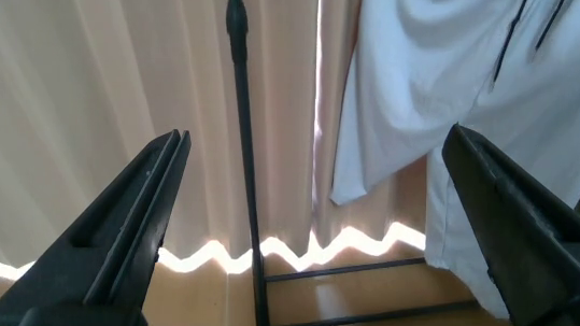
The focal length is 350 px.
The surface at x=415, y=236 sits 125.0 centimetres from the camera.
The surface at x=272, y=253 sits 126.1 centimetres from the camera.
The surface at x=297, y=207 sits 112.0 centimetres from the camera.
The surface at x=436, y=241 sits 89.8 centimetres from the camera.
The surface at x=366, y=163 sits 92.9 centimetres from the camera.
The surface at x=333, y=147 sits 96.8 centimetres from the camera.
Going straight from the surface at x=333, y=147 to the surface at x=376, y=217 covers 34.8 centimetres.
